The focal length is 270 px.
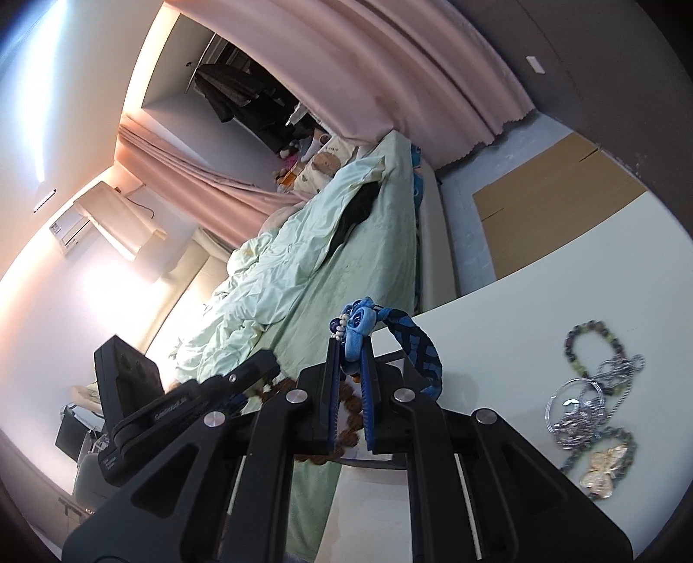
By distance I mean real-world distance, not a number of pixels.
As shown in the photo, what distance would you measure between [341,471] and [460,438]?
291 millimetres

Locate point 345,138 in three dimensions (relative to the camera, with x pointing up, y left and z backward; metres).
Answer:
(0.799, 0.009, -1.380)

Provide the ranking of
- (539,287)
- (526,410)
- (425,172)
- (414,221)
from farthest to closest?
(425,172), (414,221), (539,287), (526,410)

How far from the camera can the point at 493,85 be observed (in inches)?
39.85

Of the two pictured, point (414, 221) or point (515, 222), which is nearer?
point (414, 221)

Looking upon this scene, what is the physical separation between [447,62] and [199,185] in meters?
2.074

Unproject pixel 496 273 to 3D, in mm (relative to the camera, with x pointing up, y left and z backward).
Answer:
(16, -530, -842)

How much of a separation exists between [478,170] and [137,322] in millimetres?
2660

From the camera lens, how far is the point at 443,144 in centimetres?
138.5

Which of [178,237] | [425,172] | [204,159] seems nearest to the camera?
[425,172]

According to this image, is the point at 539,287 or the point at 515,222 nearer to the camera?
the point at 539,287

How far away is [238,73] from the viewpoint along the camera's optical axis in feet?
5.635

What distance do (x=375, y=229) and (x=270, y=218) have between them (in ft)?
4.577

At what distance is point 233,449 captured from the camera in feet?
0.202

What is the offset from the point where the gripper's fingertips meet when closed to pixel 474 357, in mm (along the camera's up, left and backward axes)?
(-48, -134, -120)

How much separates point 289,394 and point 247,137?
2873mm

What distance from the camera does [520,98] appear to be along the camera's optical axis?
1.027 m

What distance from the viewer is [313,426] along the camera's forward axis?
0.232 feet

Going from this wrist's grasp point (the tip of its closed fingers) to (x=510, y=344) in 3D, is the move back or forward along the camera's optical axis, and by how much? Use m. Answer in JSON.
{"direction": "forward", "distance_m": 0.094}

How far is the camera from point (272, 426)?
0.212ft

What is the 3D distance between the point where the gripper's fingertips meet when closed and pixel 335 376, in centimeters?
3.6

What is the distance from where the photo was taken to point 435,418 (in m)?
0.065

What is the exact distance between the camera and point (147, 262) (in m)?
1.884

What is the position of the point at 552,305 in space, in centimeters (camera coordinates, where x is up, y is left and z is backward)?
(-2.7, -20.2, -20.5)

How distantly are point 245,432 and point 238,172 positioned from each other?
95.45 inches

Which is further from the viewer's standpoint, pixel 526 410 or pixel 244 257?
pixel 244 257

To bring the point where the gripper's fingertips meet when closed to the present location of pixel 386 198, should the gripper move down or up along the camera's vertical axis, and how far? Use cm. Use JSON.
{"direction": "up", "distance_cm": 28.4}
